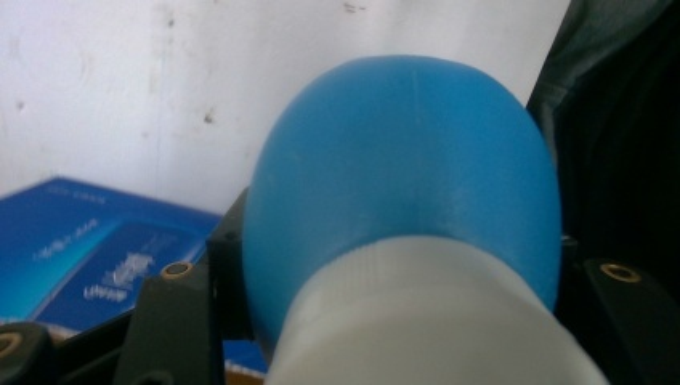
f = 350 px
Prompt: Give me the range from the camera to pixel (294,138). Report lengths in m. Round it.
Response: Somewhere near 0.08 metres.

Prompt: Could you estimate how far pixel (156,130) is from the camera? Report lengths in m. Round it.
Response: 0.29 metres from the camera.

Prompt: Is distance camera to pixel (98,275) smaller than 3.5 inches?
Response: No

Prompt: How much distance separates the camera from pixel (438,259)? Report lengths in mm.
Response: Depth: 65 millimetres.

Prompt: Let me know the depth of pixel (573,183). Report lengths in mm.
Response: Approximately 393 millimetres.

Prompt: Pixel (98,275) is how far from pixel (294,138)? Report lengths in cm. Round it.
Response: That's roughly 20 centimetres.

